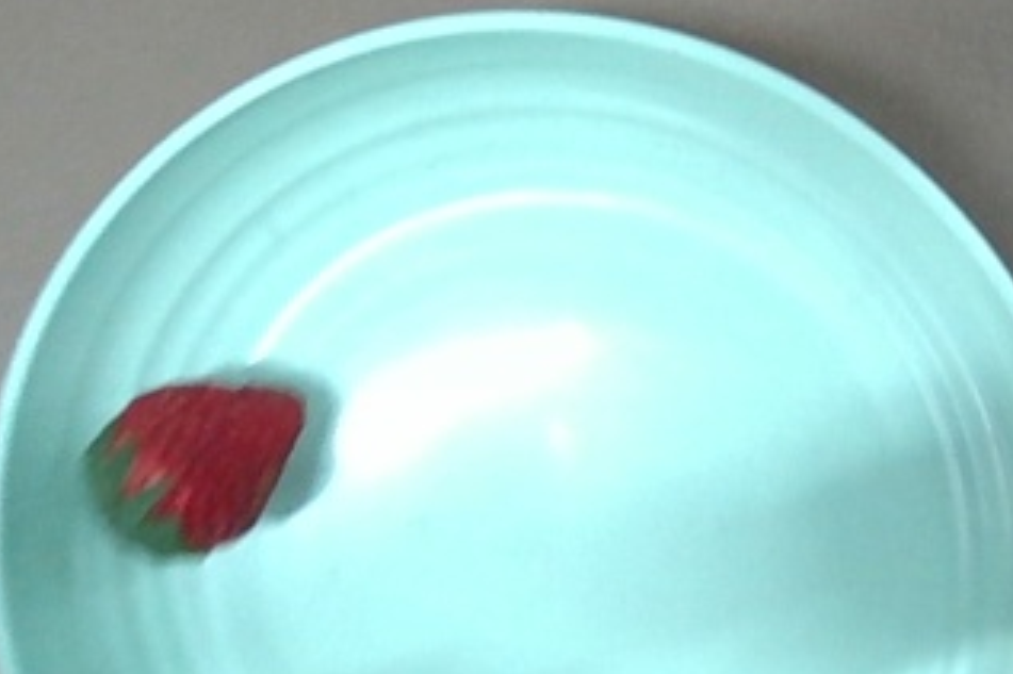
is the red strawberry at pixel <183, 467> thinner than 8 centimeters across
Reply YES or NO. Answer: YES.
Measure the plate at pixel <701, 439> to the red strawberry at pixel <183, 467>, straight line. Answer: Close to 9.1 centimeters.
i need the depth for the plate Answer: 23.1 centimeters, roughly.
